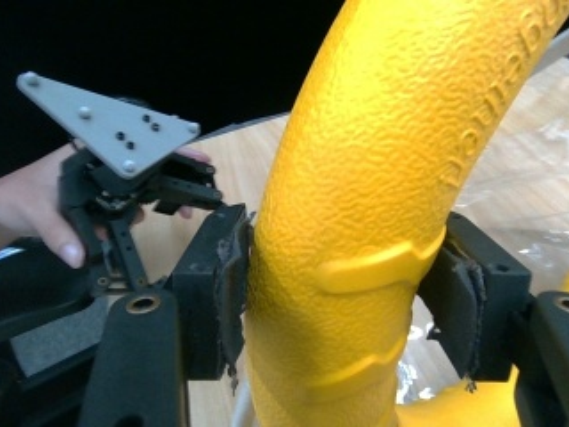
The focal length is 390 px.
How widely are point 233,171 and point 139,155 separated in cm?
22.6

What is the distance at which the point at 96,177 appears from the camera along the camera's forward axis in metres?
0.238

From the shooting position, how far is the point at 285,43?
108.5 centimetres

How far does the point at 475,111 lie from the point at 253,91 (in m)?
1.193

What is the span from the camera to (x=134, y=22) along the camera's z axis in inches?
37.65

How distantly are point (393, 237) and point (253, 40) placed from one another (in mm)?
1110

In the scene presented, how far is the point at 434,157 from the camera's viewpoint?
0.217 ft

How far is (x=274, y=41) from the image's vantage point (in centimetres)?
107.9

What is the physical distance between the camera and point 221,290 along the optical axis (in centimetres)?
7.3

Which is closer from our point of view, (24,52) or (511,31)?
(511,31)

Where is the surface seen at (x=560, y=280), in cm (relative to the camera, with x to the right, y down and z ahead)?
(21.5, 5.2, 29.0)

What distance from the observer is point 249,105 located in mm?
1235

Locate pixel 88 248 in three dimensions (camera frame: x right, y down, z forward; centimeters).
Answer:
(-12.1, 2.1, 24.4)

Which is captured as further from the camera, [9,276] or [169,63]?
[169,63]

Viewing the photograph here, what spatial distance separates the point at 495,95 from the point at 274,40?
1.111m

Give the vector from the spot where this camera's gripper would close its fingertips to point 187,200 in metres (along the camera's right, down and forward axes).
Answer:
(-0.086, -0.016, 0.182)

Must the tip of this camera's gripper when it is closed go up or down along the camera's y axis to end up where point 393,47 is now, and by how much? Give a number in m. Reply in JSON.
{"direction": "up", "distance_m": 0.033}

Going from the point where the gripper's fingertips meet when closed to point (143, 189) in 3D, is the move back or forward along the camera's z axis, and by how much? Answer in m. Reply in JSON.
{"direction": "forward", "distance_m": 0.154}

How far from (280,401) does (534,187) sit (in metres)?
0.367

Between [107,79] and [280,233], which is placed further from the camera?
[107,79]

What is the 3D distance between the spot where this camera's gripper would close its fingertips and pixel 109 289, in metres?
0.184

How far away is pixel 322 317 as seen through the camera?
77 millimetres

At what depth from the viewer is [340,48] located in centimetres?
6.7

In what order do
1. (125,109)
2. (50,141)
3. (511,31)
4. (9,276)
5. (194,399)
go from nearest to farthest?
(511,31) → (125,109) → (194,399) → (9,276) → (50,141)

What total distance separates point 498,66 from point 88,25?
1.092 meters

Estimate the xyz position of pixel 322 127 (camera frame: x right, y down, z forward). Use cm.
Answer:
(0.7, -1.5, 6.8)

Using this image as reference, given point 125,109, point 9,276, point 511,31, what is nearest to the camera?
point 511,31
